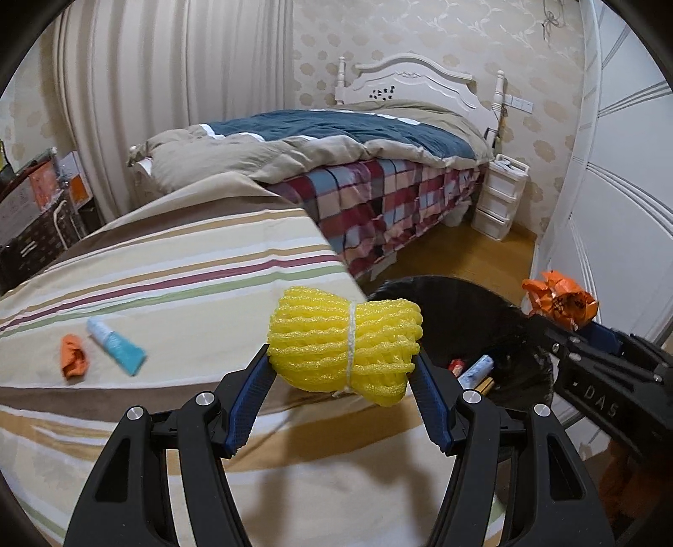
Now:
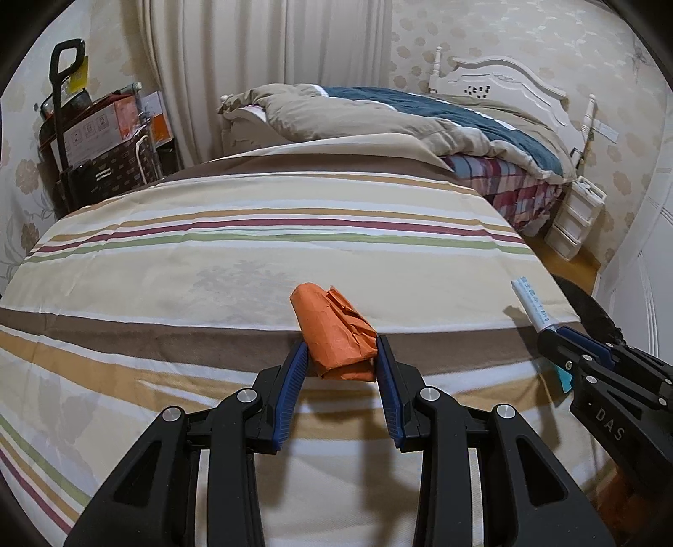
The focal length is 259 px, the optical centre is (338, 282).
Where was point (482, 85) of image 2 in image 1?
[386, 87]
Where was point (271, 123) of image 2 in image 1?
[152, 177]
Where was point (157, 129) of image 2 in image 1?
[76, 191]
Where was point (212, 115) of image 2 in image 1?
[125, 168]
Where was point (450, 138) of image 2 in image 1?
[301, 155]
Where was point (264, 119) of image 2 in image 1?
[149, 173]
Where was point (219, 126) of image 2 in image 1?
[132, 178]
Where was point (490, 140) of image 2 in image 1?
[362, 142]
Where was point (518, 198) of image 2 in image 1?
[419, 193]
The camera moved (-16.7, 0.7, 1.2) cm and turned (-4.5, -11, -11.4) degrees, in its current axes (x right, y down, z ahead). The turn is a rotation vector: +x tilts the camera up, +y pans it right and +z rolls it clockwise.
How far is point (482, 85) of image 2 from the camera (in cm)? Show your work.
In image 1: (386, 87)
Lens distortion: too large to triangulate
Depth by eye: about 149.2 cm
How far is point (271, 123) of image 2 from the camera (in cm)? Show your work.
In image 1: (152, 177)
Lens distortion: too large to triangulate
Depth by eye: about 60.6 cm
